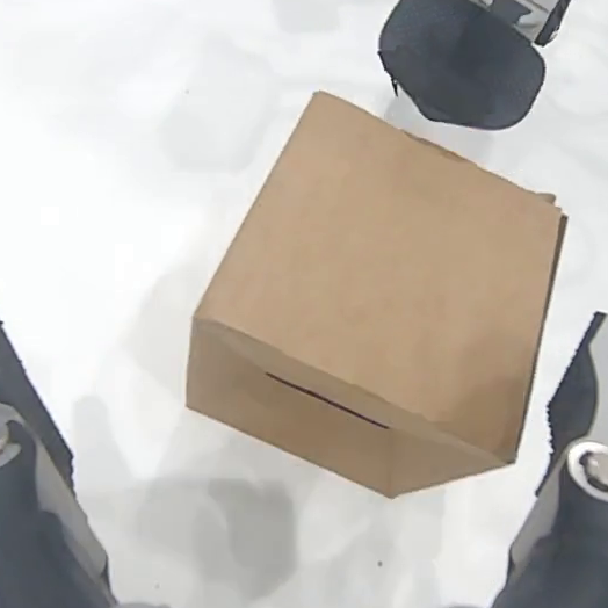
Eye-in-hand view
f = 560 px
* **the cardboard measured width:** 8.1 cm.
* **lens-to-cardboard distance:** 13.3 cm.
